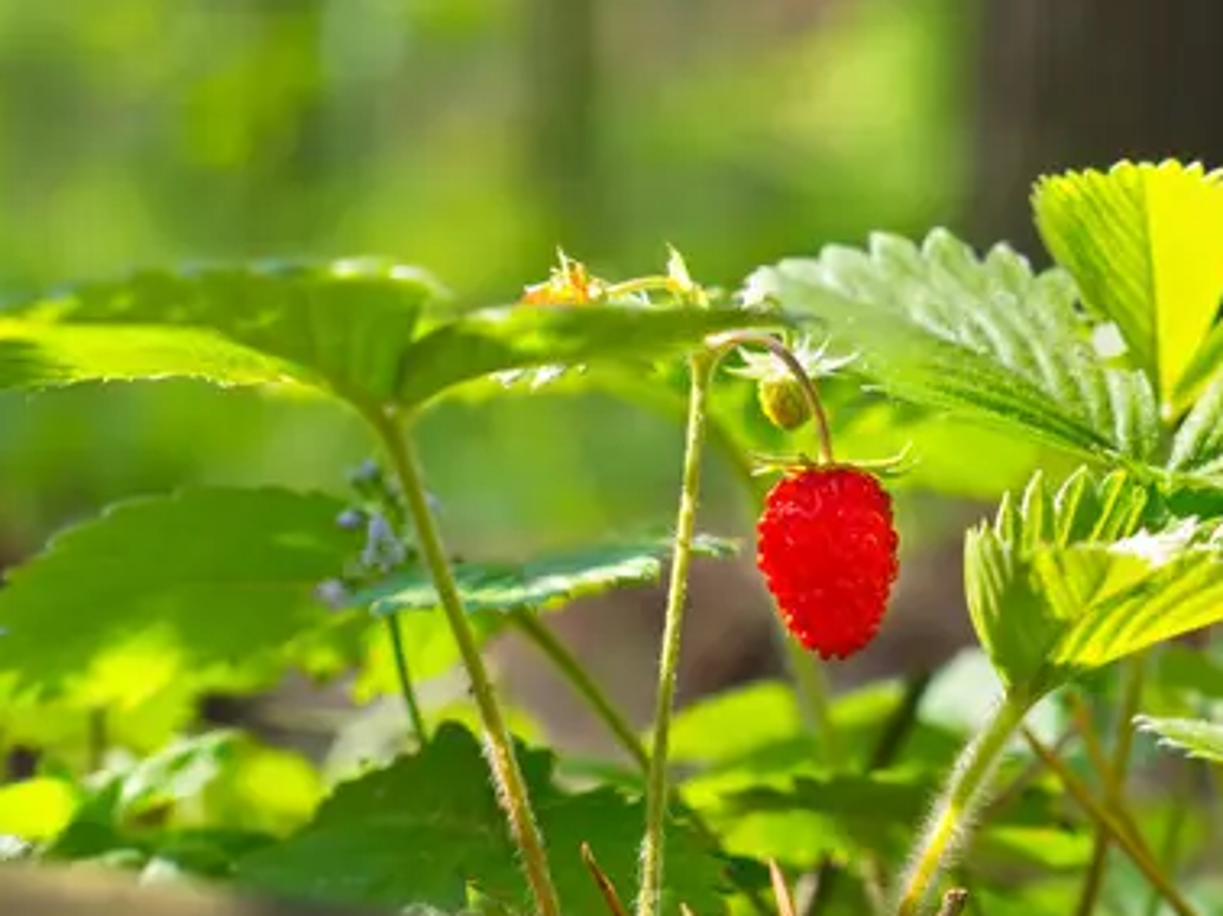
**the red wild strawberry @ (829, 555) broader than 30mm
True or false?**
false

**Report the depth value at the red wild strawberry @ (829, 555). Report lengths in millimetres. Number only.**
295

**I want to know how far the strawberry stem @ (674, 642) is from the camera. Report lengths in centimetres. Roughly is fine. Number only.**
29

